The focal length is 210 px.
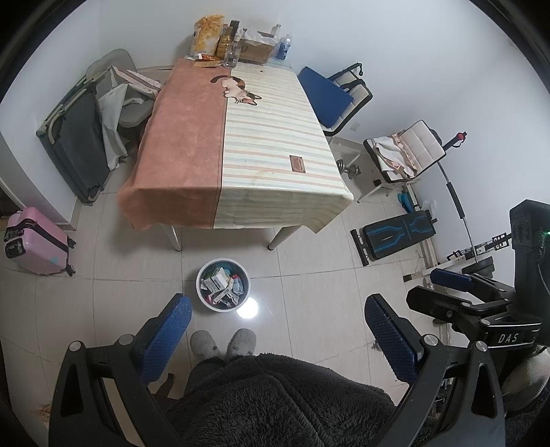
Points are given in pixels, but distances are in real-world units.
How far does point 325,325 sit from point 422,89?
2218 millimetres

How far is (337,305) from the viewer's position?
4.490ft

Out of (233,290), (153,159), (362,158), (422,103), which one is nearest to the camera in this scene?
(153,159)

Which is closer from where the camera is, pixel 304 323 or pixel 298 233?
pixel 304 323

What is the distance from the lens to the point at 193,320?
103.0 centimetres

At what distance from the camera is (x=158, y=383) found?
0.807 m

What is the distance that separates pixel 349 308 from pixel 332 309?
0.154m

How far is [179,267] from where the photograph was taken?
111.1cm

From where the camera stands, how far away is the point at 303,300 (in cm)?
129.9

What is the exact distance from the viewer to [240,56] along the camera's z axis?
34.85 inches

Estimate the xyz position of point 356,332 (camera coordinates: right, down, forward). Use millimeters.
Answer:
(572, 724, 1342)

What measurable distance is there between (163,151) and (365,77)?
65.09 inches

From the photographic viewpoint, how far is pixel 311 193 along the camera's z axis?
69.0cm

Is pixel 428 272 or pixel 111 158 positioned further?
pixel 428 272

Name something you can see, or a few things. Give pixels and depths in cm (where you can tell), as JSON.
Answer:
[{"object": "blue-labelled plastic bottle", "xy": [283, 46]}, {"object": "yellow crinkled snack bag", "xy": [208, 33]}, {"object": "brown cardboard box", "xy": [256, 47]}, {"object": "pale tiled floor", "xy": [309, 275], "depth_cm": 138.1}, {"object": "table", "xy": [240, 144], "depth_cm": 65.9}, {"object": "round white waste bin", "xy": [222, 291], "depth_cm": 91.6}]

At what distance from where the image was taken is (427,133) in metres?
1.383

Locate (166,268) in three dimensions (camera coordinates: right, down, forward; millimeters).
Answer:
(-645, 203, 1079)

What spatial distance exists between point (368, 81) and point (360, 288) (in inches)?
67.40
